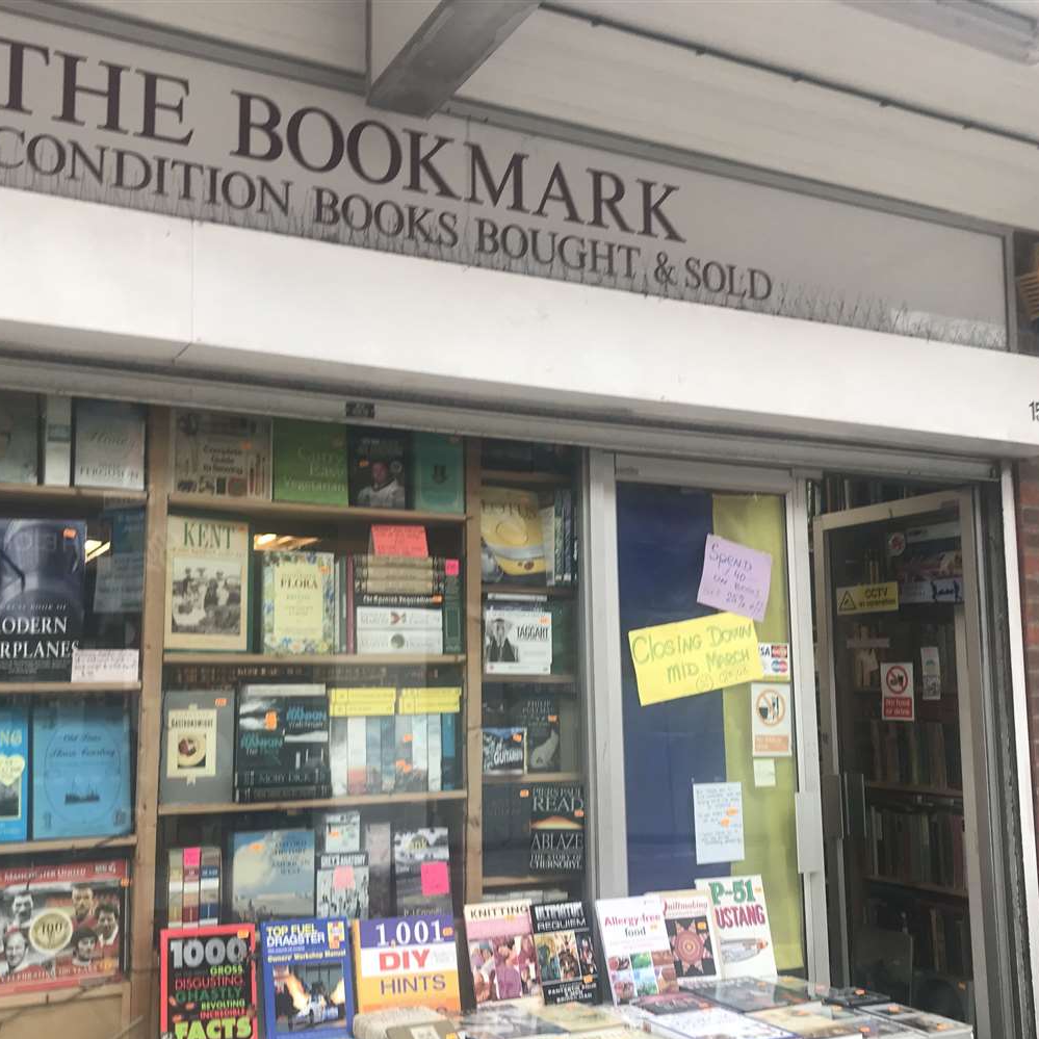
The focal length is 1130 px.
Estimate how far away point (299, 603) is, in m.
2.857
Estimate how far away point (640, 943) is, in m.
2.906
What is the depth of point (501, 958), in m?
2.795
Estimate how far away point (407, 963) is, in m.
2.693
